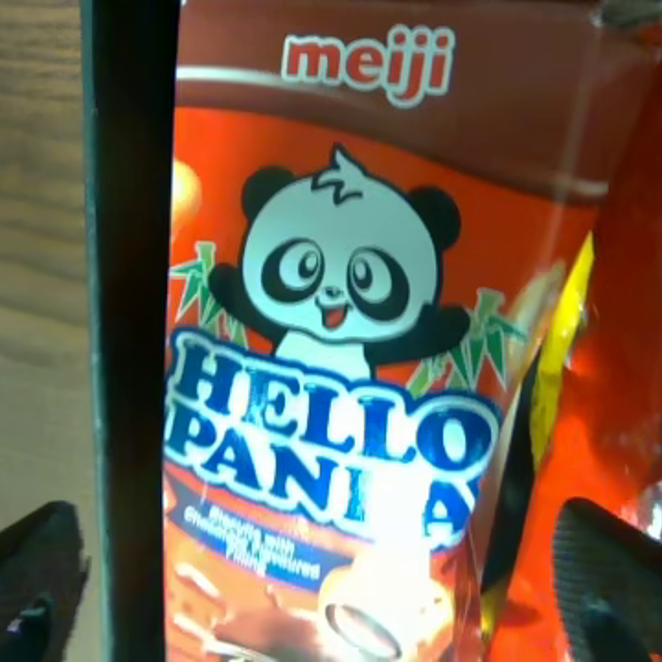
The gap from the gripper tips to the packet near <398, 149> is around 6cm.
